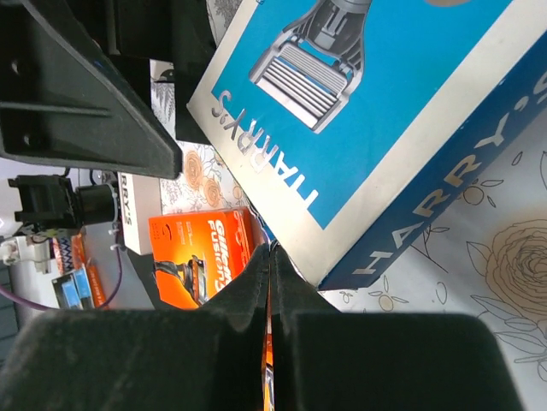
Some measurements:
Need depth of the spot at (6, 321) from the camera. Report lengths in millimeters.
2114 mm or so.
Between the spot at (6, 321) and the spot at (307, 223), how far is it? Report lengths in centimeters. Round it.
Around 273 cm.
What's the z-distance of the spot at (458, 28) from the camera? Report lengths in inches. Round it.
Roughly 3 in.
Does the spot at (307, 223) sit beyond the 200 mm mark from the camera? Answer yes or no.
no
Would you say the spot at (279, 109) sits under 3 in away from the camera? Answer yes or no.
no
